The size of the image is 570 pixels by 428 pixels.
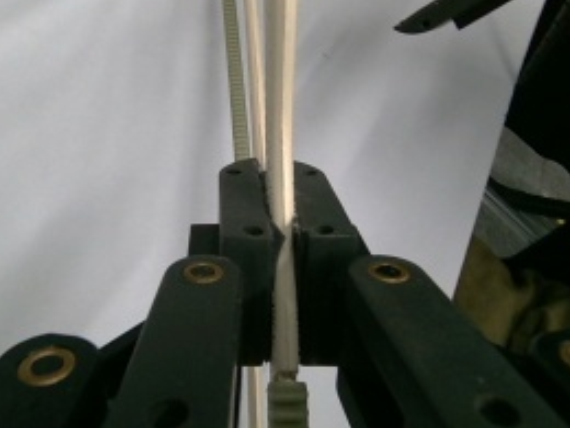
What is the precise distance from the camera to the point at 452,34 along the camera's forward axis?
0.344 m

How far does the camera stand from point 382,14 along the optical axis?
0.311 meters

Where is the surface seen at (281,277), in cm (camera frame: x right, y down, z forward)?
(-0.1, 1.2, 9.0)

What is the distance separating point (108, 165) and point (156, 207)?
24 mm

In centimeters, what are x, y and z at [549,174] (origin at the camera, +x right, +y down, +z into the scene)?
(81.5, -12.4, 155.9)

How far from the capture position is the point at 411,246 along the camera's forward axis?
24.4 centimetres

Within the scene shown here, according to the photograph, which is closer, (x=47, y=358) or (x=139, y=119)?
(x=47, y=358)

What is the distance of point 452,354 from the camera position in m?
0.061

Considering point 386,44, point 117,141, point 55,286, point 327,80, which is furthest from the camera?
point 386,44

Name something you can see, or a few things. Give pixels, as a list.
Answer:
- hanger (281, 69)

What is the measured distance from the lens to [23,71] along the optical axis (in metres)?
0.172

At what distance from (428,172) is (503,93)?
12.1 centimetres

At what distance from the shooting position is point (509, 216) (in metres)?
1.387

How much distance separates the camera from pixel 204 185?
0.195 metres

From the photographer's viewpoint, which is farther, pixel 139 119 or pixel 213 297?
pixel 139 119

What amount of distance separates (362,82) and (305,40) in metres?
0.040

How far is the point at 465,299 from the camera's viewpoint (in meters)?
0.303

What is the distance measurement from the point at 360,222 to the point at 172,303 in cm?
17.3
